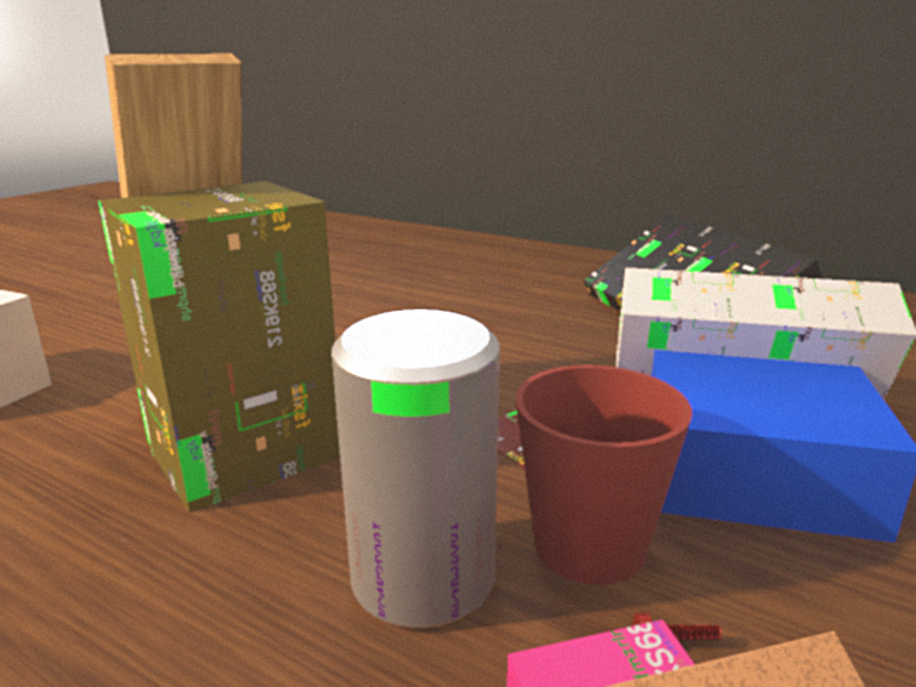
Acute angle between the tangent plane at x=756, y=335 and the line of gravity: 21°
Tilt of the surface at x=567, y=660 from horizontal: 0°
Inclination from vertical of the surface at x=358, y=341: 90°
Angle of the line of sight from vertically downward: 67°
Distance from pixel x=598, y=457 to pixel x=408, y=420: 8.2cm
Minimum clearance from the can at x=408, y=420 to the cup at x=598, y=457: 1.3cm
